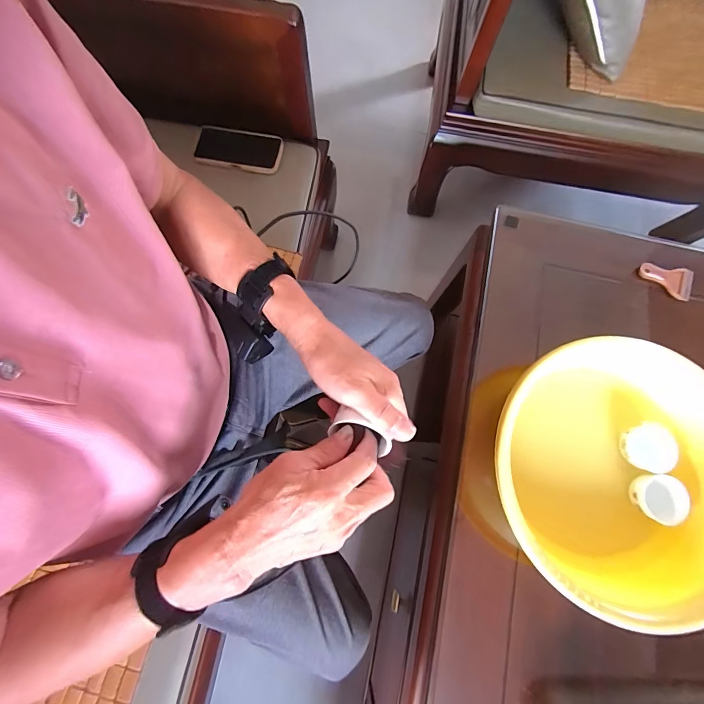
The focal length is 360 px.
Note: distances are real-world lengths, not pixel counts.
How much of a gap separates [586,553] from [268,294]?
1.570ft

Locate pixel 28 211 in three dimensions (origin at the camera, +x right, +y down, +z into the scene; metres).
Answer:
(-0.174, -0.076, 0.190)

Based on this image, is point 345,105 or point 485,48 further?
point 345,105

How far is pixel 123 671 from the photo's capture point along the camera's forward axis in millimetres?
497

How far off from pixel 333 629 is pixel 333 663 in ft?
0.146

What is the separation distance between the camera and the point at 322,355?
323 mm

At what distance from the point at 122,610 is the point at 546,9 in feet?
3.812

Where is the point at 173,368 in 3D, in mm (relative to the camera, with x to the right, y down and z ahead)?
(-155, 13, 314)

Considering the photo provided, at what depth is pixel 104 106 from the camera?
0.832 ft

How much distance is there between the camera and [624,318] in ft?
1.803

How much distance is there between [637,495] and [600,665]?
220mm

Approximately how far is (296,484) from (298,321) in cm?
13.9

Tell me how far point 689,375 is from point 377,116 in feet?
4.331

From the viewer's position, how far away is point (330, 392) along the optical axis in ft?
1.038

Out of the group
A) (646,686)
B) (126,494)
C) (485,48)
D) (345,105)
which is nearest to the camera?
(126,494)

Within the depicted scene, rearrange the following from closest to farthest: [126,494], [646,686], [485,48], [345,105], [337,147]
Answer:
[126,494]
[646,686]
[485,48]
[345,105]
[337,147]

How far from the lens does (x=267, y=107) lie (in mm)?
706

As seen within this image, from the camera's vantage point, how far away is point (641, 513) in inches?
17.97

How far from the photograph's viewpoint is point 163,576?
0.918 feet

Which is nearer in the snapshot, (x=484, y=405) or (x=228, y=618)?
(x=228, y=618)

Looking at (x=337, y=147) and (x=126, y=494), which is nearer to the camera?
(x=126, y=494)

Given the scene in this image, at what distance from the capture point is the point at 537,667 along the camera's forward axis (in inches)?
19.27

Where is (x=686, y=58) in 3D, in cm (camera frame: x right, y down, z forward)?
(76.4, -67.3, 82.8)
